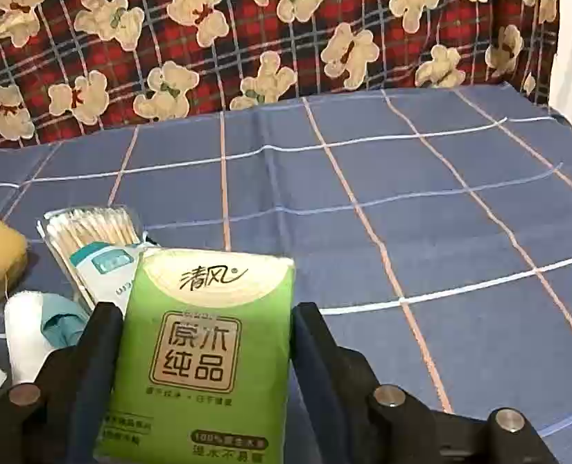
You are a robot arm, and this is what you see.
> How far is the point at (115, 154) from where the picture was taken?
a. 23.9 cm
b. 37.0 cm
b.
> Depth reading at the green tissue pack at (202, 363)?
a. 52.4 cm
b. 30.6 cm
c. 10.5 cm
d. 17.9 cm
c.
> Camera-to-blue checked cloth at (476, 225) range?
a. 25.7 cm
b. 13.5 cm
a.
